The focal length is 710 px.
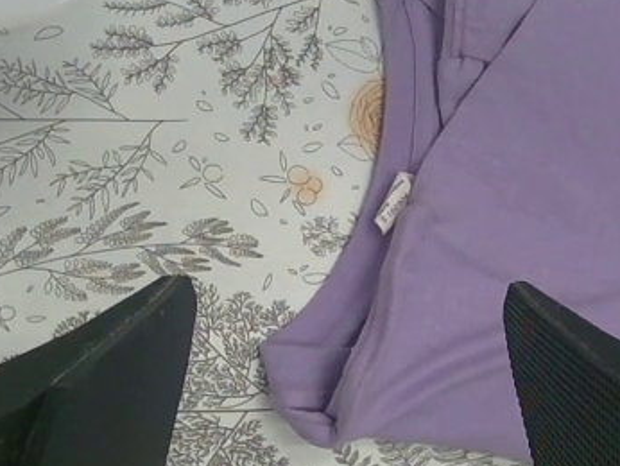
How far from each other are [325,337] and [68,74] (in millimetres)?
153

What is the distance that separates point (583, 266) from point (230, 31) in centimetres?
19.8

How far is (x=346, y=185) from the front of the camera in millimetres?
312

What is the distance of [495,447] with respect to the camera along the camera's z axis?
0.314 m

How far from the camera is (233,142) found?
11.95 inches

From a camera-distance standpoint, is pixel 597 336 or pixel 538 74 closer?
pixel 597 336

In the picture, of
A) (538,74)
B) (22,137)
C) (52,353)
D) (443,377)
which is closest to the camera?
(52,353)

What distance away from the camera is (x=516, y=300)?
138mm

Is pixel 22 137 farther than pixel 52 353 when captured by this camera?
Yes

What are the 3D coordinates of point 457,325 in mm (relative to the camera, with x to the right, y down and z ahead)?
(67, 42, 316)

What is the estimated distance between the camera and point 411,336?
299 millimetres

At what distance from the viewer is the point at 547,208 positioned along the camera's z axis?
1.088ft

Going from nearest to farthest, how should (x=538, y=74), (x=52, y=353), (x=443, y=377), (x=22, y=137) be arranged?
(x=52, y=353), (x=22, y=137), (x=443, y=377), (x=538, y=74)

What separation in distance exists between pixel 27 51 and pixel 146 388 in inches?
8.44

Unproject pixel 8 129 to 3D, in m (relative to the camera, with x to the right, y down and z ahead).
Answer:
(-0.120, -0.041, 0.285)

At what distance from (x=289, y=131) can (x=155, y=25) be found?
0.073m

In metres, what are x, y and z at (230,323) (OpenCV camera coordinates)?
(-0.033, 0.037, 0.296)

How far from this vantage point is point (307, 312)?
0.303 metres

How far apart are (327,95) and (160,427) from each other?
21.0cm

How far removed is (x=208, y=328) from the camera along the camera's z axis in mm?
294

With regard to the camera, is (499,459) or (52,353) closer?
(52,353)

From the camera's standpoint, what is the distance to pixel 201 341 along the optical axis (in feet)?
0.961

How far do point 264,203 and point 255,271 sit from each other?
0.096 feet
